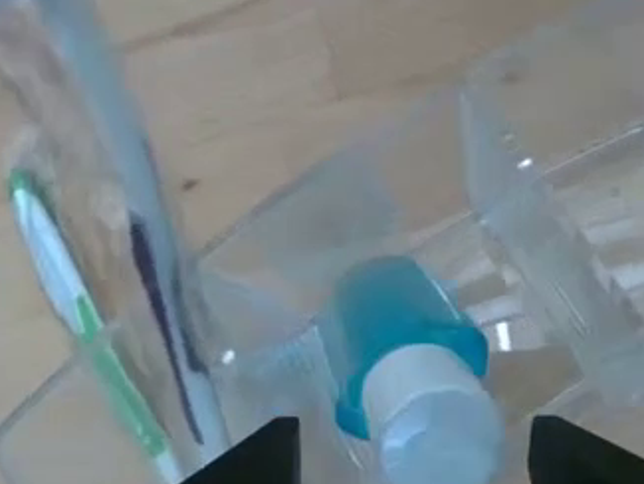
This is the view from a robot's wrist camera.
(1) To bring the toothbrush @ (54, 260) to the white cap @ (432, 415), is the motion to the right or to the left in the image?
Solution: Right
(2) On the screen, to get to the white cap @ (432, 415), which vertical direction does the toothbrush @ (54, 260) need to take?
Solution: Down
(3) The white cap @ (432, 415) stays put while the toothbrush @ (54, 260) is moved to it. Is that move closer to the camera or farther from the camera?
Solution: Closer
